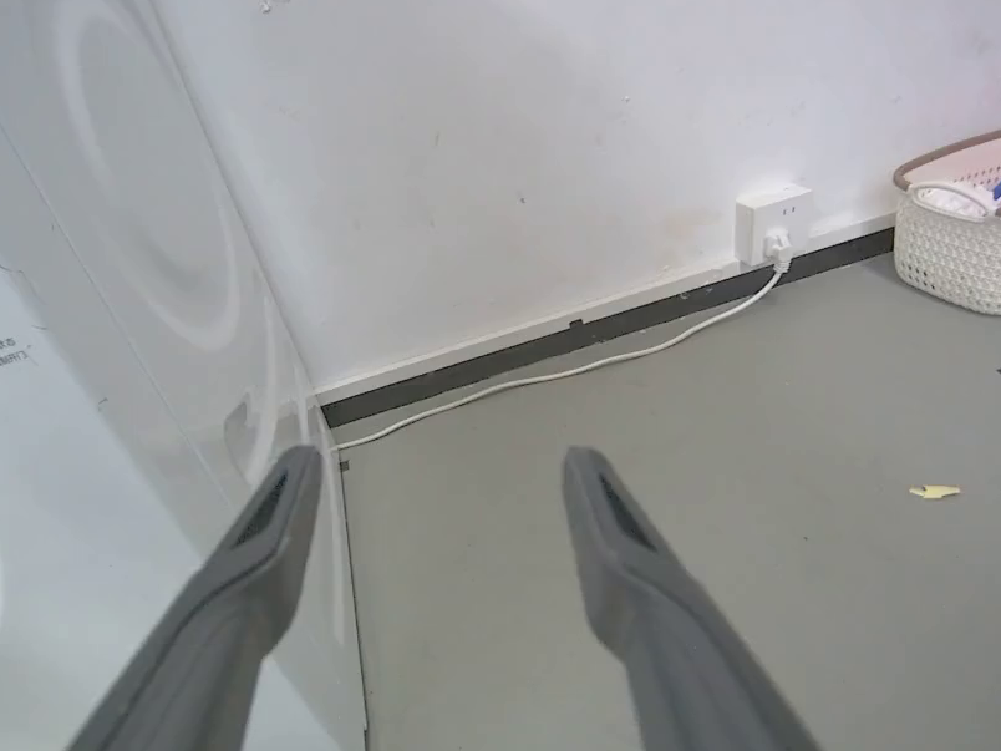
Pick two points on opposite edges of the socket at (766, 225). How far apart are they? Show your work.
Actual size ~ 11.1 cm
Edges: (736, 233), (815, 214)
Size in pixels = sqrt((815 - 736)**2 + (233 - 214)**2) = 81 px
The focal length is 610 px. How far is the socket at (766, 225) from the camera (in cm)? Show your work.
Distance = focal length * actual size / size in pixels = 610 * 11.1 / 81 = 83.6 cm
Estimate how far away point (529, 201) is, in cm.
80.0
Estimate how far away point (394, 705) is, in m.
0.576
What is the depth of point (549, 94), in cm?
73.3
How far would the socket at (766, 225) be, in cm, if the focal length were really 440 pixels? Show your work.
Distance = focal length * actual size / size in pixels = 440 * 11.1 / 81 = 60.3 cm
